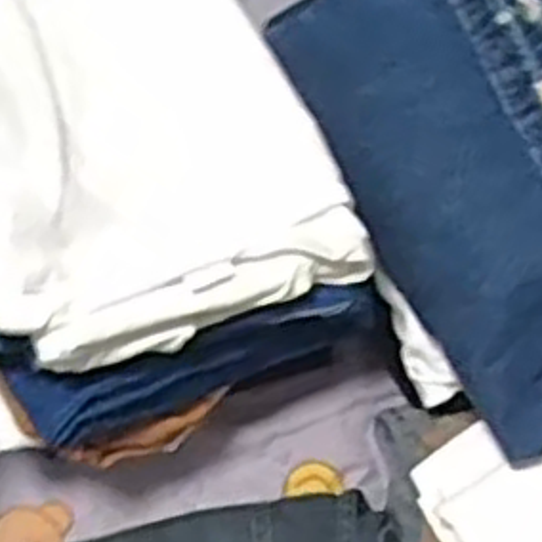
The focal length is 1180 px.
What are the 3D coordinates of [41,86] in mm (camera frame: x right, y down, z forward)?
(-142, -114, 726)

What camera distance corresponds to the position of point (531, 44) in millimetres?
786

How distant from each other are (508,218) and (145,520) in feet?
1.073

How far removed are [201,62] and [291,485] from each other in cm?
30.2

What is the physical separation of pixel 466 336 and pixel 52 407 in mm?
263

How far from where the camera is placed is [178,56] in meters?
0.761

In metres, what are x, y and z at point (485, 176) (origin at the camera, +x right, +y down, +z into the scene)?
(0.137, -0.060, 0.762)

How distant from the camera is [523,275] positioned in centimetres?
73.5

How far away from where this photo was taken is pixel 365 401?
85.2cm

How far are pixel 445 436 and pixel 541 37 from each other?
27.3cm

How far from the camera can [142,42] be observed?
761mm

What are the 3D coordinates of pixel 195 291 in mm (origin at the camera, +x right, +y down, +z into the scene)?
(-44, 12, 681)

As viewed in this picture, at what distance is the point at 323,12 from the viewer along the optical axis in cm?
84.3

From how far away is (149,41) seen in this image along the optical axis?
0.762m

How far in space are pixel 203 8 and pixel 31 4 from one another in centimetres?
11.5

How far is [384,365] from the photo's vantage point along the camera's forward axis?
0.857 metres

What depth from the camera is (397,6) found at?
823 mm

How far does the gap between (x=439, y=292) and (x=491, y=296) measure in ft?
0.109
